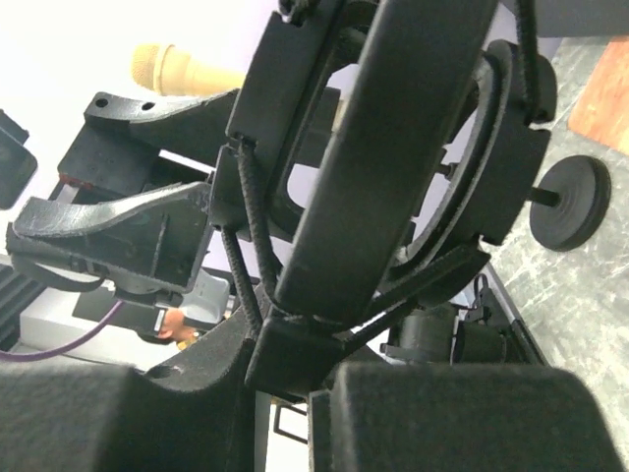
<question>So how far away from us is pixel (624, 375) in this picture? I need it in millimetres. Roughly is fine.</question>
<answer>It's 368 millimetres away.</answer>
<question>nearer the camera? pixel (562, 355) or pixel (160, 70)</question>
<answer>Pixel (160, 70) is closer to the camera.</answer>
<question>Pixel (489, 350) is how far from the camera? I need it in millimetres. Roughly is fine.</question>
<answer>Close to 512 millimetres.</answer>
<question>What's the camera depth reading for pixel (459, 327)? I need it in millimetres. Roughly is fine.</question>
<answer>Depth: 526 millimetres.</answer>
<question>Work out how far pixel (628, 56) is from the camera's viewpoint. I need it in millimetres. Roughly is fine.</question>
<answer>I'd say 434 millimetres.</answer>
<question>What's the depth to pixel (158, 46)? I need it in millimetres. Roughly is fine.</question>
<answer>Roughly 384 millimetres from the viewpoint.</answer>
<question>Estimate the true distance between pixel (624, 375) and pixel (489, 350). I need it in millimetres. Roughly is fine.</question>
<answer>Somewhere around 156 millimetres.</answer>
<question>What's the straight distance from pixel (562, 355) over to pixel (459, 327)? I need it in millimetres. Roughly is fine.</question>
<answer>115 millimetres</answer>
